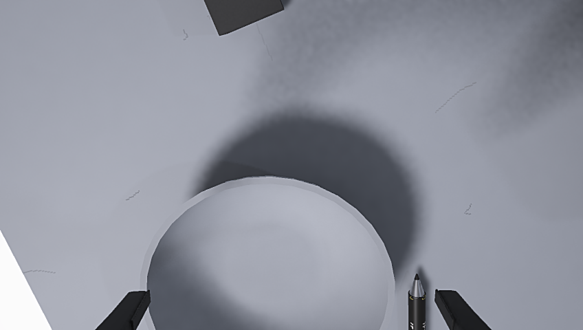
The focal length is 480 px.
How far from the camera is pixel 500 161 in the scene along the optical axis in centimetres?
22.6

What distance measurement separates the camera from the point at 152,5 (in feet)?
0.671

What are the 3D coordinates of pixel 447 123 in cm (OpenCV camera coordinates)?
(7.2, -1.9, 22.1)

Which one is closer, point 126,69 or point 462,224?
point 126,69

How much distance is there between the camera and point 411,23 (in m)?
0.208

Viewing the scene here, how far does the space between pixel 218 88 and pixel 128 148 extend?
0.051 meters

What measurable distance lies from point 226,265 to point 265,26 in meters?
0.115

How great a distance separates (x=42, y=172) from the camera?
226mm

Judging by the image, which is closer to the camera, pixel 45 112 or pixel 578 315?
pixel 45 112

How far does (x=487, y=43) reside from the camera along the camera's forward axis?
0.210 m

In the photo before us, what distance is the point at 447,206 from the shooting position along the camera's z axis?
233 millimetres

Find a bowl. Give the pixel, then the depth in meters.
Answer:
[267, 262], 0.236 meters

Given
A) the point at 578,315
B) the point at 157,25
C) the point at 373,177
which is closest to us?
the point at 157,25

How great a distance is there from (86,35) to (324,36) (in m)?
0.103

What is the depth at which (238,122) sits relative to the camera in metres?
0.220

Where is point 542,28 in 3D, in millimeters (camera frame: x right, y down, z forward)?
(109, -59, 209)

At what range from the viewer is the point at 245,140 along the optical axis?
22.2 cm

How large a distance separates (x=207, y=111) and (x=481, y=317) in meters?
0.176
